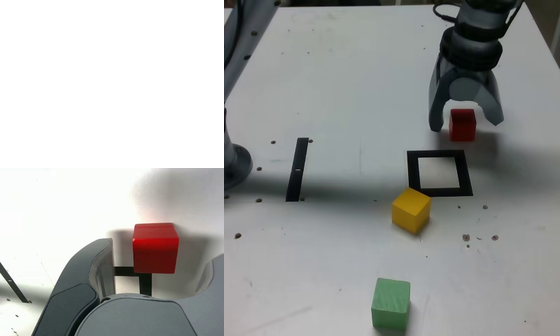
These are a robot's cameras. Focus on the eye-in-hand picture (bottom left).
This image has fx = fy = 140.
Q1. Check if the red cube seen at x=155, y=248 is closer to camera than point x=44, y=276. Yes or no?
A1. yes

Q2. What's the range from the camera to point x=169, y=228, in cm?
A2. I'd estimate 13.5 cm.

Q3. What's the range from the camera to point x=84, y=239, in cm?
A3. 18.4 cm from the camera.

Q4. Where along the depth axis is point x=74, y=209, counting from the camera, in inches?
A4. It's about 6.5 in away.

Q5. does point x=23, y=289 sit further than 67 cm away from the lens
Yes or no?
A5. no

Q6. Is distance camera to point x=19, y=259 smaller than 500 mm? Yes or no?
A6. yes

